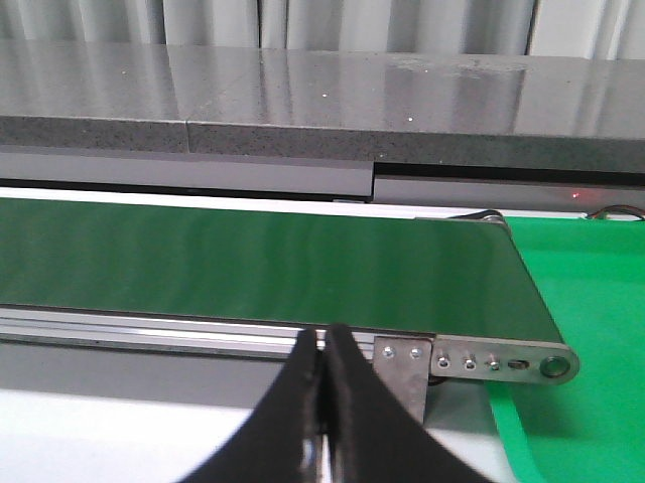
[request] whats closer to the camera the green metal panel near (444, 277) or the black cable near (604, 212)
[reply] The green metal panel.
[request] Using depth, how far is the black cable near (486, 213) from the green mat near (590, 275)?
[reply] That's roughly 0.127 metres.
